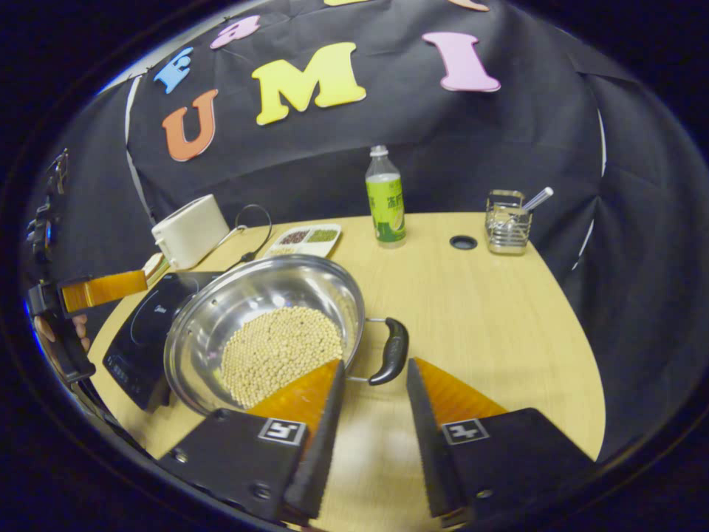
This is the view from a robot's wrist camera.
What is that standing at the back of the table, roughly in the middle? A plastic bottle with a green label
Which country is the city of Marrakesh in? Marrakesh is in Morocco.
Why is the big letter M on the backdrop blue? It isn't blue; the M is yellow.
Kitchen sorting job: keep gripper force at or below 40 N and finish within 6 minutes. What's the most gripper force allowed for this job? The gripper force must not go above 40 N.
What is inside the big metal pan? A pile of small, round, pale yellow beans is in the pan.
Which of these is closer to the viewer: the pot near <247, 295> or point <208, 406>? point <208, 406>
